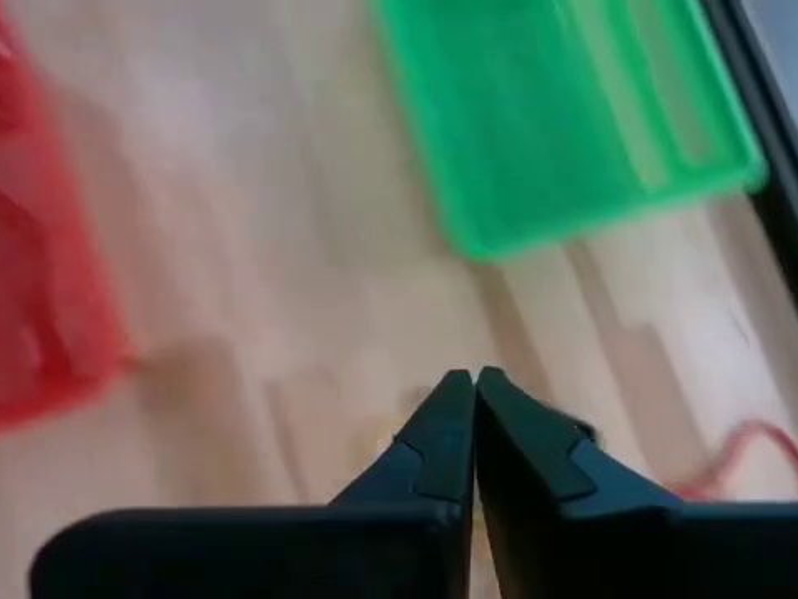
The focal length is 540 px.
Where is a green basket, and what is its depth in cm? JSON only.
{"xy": [577, 115], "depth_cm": 24.0}
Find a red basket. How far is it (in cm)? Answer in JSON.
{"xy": [5, 340], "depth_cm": 18.7}
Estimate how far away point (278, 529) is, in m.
0.034
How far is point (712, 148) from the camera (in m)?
0.195
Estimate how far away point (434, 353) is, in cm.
21.4
